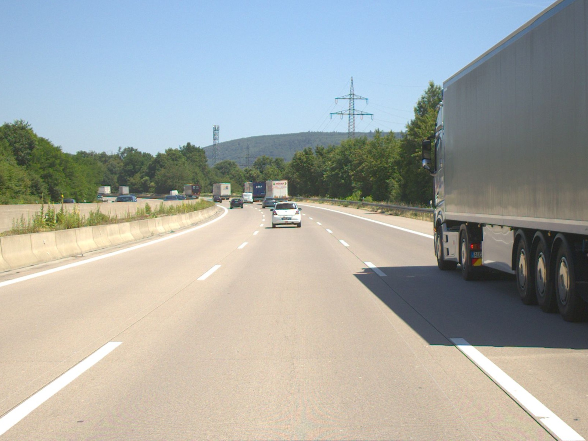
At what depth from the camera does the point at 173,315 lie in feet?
54.9

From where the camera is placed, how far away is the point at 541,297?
18.8 meters

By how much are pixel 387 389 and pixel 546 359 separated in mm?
2412

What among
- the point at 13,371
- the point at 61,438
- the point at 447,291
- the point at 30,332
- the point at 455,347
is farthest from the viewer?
the point at 447,291

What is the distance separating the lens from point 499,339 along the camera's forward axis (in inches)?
527

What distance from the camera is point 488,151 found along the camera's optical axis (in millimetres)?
21748

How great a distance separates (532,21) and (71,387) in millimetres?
9801

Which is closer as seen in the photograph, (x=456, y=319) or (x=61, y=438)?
(x=61, y=438)

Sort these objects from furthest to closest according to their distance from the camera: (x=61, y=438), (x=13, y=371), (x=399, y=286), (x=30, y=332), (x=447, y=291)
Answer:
(x=399, y=286), (x=447, y=291), (x=30, y=332), (x=13, y=371), (x=61, y=438)

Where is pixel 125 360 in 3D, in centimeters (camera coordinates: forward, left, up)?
(1203, 160, -132)

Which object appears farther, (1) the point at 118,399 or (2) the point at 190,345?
(2) the point at 190,345

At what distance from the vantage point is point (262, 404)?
9.28 metres

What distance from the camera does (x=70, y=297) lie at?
2068 centimetres

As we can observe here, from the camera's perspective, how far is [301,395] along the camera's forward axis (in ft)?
31.7

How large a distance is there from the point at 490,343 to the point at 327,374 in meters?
2.80

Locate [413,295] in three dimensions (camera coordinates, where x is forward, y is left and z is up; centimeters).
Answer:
(1935, -184, -115)

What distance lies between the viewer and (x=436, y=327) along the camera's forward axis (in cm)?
1462

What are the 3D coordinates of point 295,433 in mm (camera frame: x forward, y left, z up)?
(8137, -8, -1369)

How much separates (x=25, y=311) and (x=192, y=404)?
9048 millimetres

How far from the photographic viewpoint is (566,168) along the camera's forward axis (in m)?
15.6

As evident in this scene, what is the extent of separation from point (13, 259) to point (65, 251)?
20.2 ft

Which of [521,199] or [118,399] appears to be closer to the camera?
[118,399]

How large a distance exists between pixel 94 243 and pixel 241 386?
3282 centimetres
